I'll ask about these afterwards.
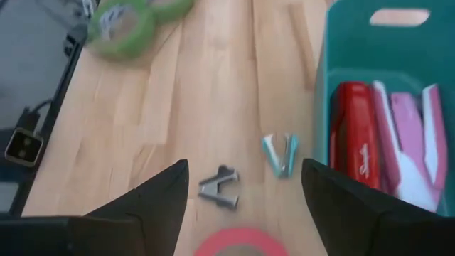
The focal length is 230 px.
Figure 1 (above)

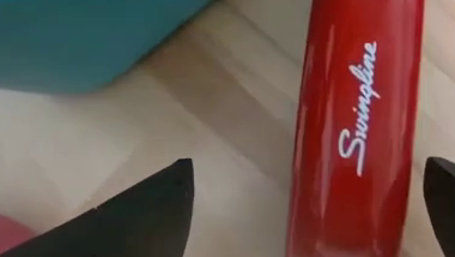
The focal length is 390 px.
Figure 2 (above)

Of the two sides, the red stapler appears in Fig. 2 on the right.
